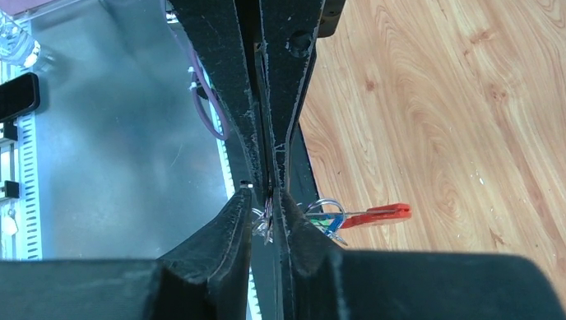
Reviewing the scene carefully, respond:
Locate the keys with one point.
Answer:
(330, 223)

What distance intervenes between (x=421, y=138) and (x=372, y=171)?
0.082 m

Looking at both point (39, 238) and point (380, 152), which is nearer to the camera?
point (380, 152)

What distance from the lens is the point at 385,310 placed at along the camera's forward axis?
1.25 inches

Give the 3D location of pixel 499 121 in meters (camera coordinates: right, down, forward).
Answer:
(0.292, -0.053, 0.492)

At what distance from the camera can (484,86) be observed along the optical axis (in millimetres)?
504

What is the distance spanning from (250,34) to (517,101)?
1.656ft

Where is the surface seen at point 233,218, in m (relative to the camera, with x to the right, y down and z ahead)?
(-0.015, 0.018, 0.106)

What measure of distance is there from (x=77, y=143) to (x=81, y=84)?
0.373 ft

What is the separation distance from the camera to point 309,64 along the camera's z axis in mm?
120

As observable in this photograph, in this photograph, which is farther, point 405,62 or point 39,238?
point 39,238

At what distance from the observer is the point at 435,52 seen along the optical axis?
20.71 inches

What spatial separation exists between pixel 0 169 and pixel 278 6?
0.738 metres

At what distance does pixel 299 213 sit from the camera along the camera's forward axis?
110 millimetres

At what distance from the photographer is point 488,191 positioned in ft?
1.564

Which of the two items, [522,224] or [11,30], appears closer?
[522,224]

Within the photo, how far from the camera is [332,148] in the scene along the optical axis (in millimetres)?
523

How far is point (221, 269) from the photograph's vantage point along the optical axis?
6.9cm
